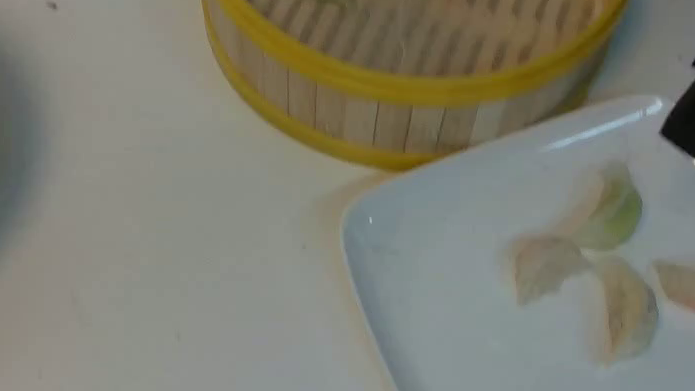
How far is the dumplings seen at 628,307 from where the picture was taken? (Unit: millimetres) Answer in JSON. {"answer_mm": 471}
Tell me the distance from the viewpoint to the point at 11,11. (Unit: millimetres) Answer in JSON. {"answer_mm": 576}
Could you estimate how far the point at 15,313 is from the camera? (Unit: millimetres) Answer in JSON. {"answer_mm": 463}
Is the point at 106,28 nearer the camera than the point at 226,384 is? Answer in JSON. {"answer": false}
Taking 200 millimeters as the threshold, is the point at 433,169 beyond it from the camera? Answer in JSON. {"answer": true}
Distance, the dumplings seen at 628,307 to the point at 340,203? (Unit: millimetres) Answer in JSON. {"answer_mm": 166}
